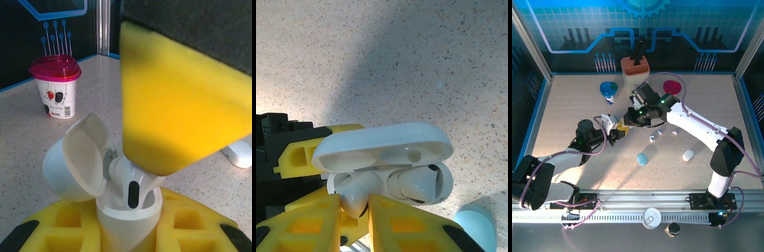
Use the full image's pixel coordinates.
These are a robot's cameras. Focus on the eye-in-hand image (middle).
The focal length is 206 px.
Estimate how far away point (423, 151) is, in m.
0.085
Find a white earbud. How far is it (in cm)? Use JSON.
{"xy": [359, 194], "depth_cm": 9.1}
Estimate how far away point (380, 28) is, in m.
0.284
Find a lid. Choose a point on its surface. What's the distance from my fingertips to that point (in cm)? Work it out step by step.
Where the fingertips would meet: at (354, 204), depth ≈ 9.3 cm
Lid: at (382, 144), depth ≈ 8.0 cm
Ahead = object depth - fingertip depth = 8.0 - 9.3 = -1.3 cm
Right of the fingertips ≈ 1.1 cm
Down from the fingertips ≈ -2.8 cm
Distance = √(ahead² + right² + down²) = √((-1.3)² + 1.1² + (-2.8)²) = 3.3 cm
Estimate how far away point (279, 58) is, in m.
0.424
